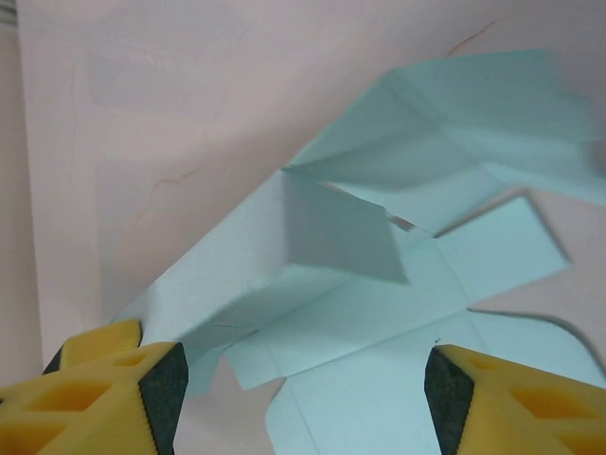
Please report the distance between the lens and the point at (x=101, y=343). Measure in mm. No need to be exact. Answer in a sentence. The camera sees the point at (x=101, y=343) at a depth of 168 millimetres.
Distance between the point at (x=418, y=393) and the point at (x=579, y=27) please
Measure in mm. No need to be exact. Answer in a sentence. The actual distance between the point at (x=418, y=393) and the point at (x=579, y=27) is close to 188 millimetres.
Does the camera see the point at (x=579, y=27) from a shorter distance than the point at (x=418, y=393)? yes
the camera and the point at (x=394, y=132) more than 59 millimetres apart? yes
